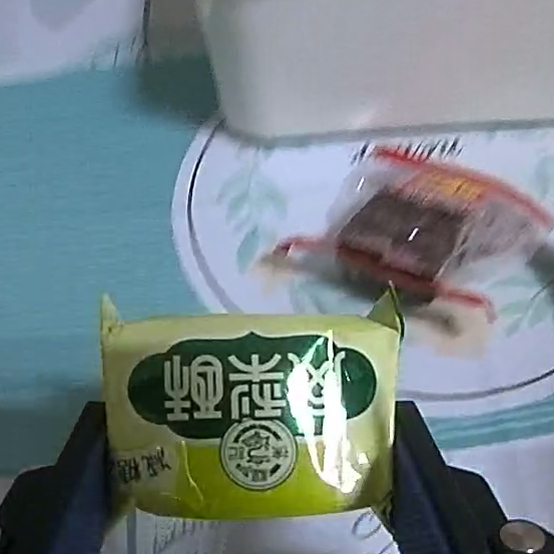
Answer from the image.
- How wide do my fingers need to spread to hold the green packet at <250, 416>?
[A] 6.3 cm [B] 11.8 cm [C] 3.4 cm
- [C]
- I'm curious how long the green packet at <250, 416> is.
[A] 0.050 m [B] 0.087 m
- [A]
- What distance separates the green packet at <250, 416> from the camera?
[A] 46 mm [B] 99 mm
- [B]
